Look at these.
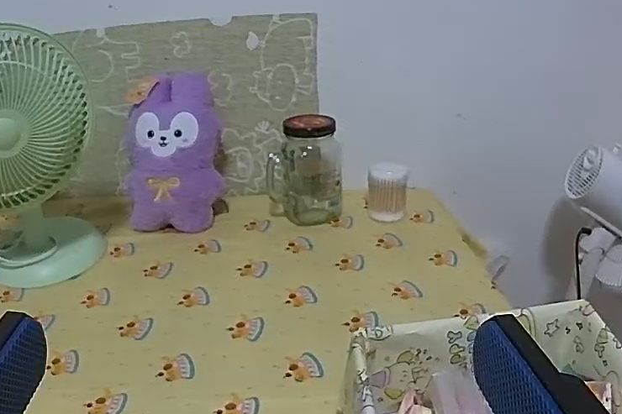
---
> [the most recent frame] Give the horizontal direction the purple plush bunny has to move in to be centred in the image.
right
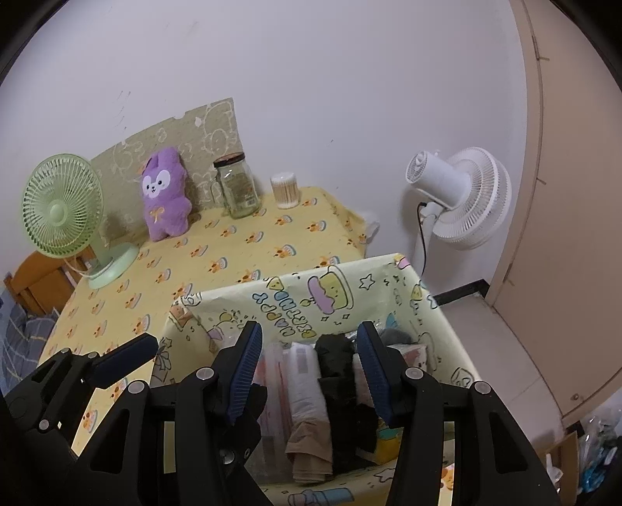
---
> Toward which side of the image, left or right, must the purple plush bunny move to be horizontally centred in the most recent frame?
right
